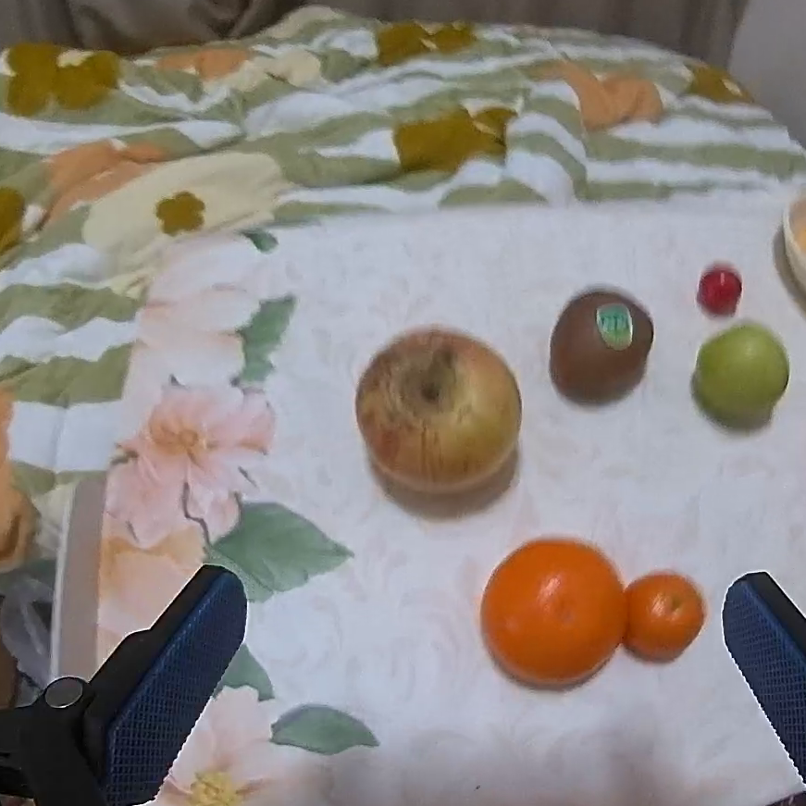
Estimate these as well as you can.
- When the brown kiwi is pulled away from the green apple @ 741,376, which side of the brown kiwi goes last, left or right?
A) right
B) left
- A)
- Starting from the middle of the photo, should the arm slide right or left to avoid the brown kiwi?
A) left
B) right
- A)
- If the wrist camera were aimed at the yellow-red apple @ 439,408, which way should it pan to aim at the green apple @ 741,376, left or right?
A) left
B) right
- B)
